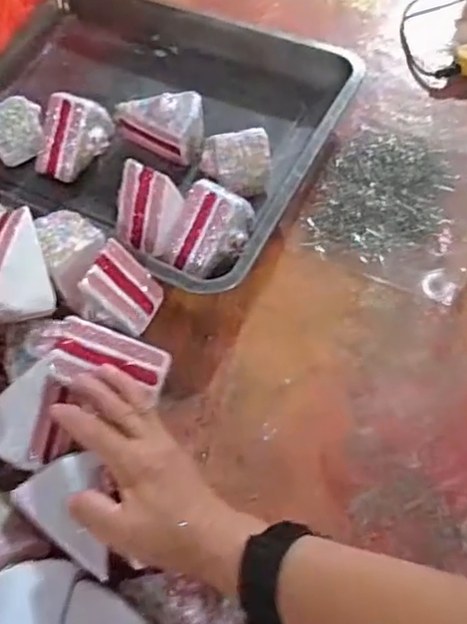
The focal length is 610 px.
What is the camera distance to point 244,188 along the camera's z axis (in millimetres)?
614

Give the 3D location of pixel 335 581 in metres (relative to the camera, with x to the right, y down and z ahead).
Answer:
(0.057, 0.152, 0.365)

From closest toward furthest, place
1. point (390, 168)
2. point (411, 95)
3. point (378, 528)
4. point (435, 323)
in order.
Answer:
point (378, 528) < point (435, 323) < point (390, 168) < point (411, 95)

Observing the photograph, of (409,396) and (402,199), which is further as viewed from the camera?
(402,199)

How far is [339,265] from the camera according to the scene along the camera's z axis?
1.969 ft

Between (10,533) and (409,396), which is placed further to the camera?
(409,396)

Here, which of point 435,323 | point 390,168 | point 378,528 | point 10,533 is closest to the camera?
point 10,533

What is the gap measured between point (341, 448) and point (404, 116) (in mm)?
398

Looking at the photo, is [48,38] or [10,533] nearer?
[10,533]

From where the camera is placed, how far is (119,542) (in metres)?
0.394

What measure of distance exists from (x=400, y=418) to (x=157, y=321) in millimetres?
231

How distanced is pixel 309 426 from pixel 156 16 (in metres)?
0.558

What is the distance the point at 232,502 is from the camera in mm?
498

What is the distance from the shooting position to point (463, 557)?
0.485 m

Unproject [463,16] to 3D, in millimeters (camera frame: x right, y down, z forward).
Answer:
(309, -401, 809)

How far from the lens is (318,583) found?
36.6cm

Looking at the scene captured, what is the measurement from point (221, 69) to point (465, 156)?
315mm

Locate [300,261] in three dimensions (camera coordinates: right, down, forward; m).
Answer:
(0.064, -0.051, 0.596)

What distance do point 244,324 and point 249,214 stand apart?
0.341 feet

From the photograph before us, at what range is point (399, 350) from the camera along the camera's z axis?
1.839ft

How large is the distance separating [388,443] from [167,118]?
14.91 inches

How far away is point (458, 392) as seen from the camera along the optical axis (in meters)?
0.540

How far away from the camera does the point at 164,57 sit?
775 mm
